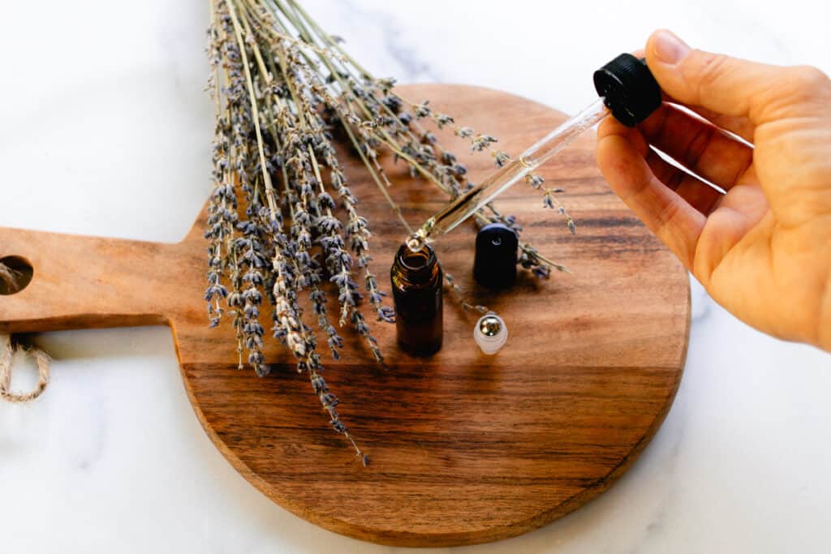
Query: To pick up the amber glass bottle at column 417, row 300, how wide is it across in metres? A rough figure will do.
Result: Approx. 0.02m.
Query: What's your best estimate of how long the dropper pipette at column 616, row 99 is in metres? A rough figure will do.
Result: Approx. 0.11m.
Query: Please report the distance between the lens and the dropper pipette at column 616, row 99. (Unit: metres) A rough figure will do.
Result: Approx. 0.44m.
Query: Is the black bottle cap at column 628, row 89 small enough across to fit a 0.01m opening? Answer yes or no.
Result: No.
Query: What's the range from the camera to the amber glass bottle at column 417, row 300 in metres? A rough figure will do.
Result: Approx. 0.45m.
